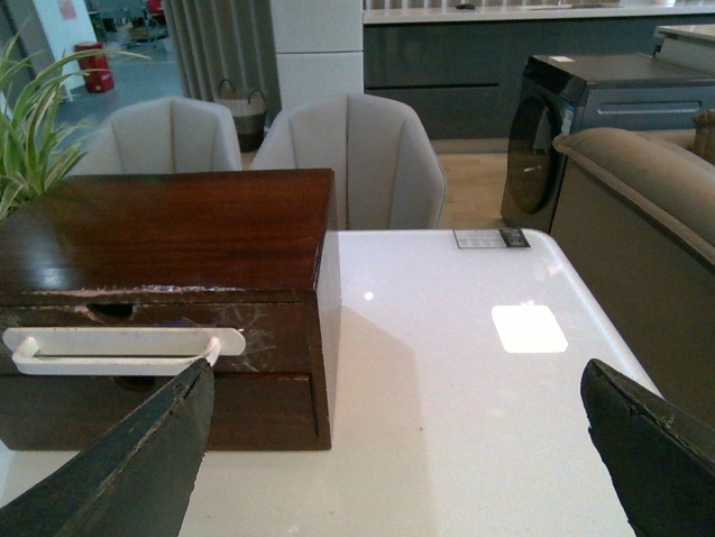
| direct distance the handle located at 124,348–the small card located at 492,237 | 27.5 inches |
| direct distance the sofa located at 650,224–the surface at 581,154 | 17.4 inches |
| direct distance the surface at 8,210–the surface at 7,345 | 14.1 inches |
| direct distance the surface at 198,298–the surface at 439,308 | 16.9 inches |
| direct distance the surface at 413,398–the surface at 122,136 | 40.8 inches |
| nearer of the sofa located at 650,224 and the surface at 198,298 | the surface at 198,298 |
